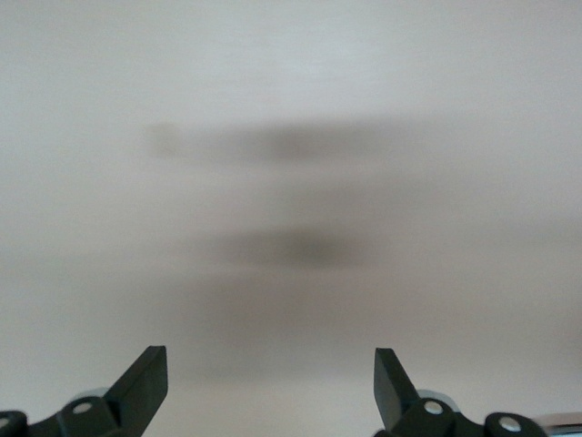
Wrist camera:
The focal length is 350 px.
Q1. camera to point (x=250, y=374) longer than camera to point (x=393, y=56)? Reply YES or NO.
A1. YES

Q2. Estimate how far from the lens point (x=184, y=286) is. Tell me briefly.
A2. Point (x=184, y=286) is at a depth of 0.352 m.

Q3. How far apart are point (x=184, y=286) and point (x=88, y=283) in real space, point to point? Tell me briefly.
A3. Straight-line distance, point (x=184, y=286) to point (x=88, y=283): 0.098 m.

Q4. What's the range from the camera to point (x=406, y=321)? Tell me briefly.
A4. Along the camera's viewing axis, point (x=406, y=321) is 0.358 m out.

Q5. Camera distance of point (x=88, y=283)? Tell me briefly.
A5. From the viewpoint of this photo, point (x=88, y=283) is 0.355 m away.

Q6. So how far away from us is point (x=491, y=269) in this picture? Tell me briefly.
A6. From the viewpoint of this photo, point (x=491, y=269) is 0.335 m away.

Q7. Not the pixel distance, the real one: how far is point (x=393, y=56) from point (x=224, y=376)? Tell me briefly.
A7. Between point (x=393, y=56) and point (x=224, y=376), the distance is 0.357 m.

